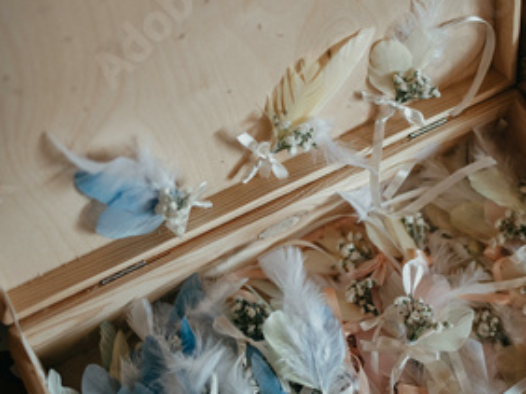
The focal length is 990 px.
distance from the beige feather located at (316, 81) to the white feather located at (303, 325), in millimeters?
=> 176 millimeters
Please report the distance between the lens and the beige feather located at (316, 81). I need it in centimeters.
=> 70.5 centimeters
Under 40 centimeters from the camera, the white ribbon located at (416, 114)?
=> no
